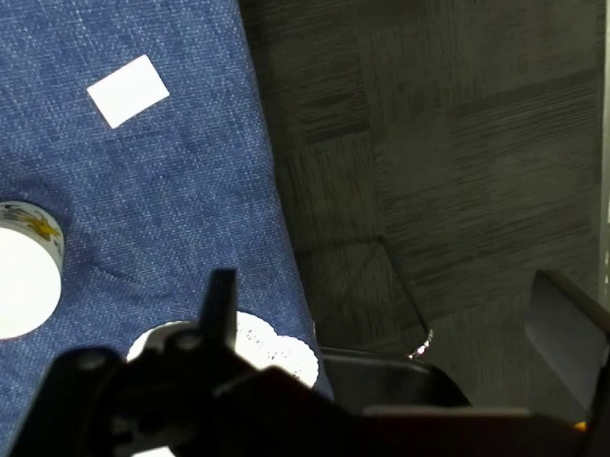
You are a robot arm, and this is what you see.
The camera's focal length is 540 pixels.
The additional distance from the camera to point [416, 33], beyond point [71, 180], is 83.5 cm.
The distance from point [532, 449] to point [71, 180] is 46.3 cm.
The segment joining point [339, 376] and point [251, 107] has a length of 62.0 cm.
Along the camera's viewing axis, point [251, 107] is 49.1 cm out.
